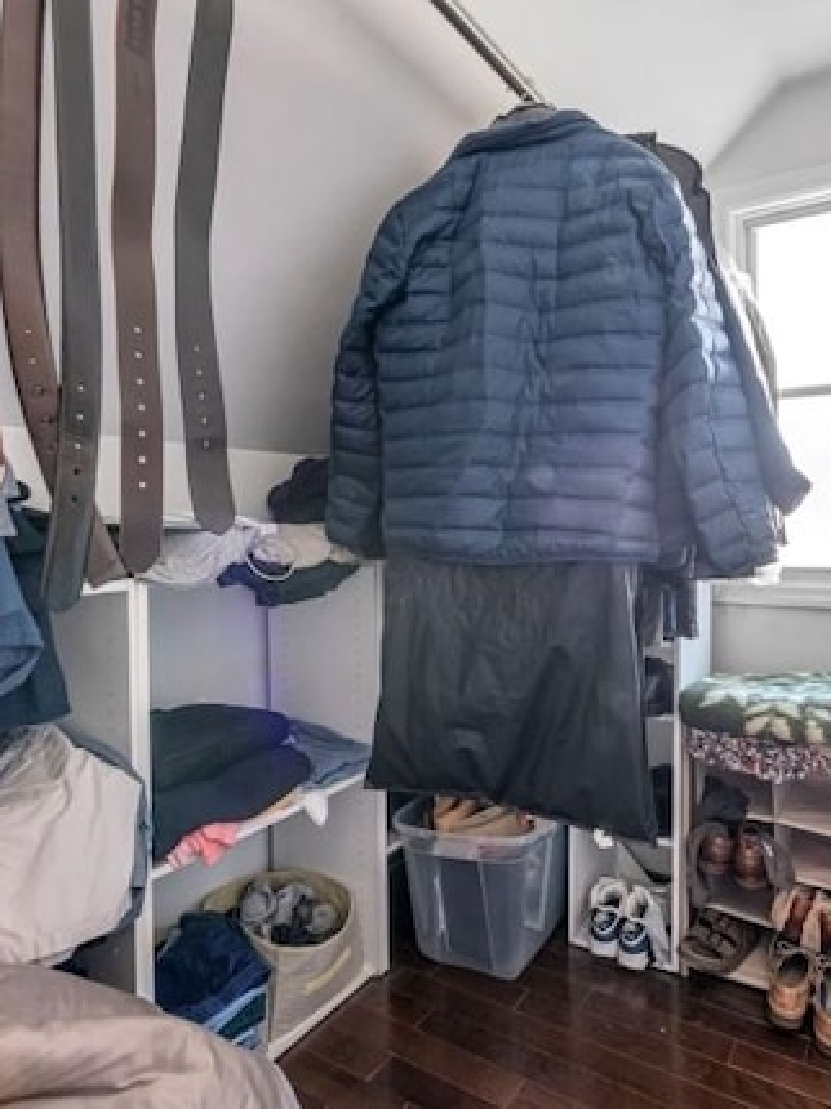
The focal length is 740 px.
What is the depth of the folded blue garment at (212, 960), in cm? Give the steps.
Endpoints: (154, 969), (270, 969)
Actual size ≈ 23.5 cm
Apparent size = 270 - 154 = 116 px
Distance = focal length · actual size / apparent size = 740 · 23.5 / 116 = 149.9 cm
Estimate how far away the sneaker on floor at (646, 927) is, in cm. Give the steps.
Endpoints: (640, 885), (640, 970)
Actual size ≈ 21.2 cm
Apparent size = 970 - 885 = 85 px
Distance = focal length · actual size / apparent size = 740 · 21.2 / 85 = 184.6 cm
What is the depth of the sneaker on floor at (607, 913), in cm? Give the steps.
Endpoints: (610, 877), (599, 956)
Actual size ≈ 20.5 cm
Apparent size = √((610 - 599)² + (956 - 877)²) = 80 px
Distance = focal length · actual size / apparent size = 740 · 20.5 / 80 = 189.6 cm
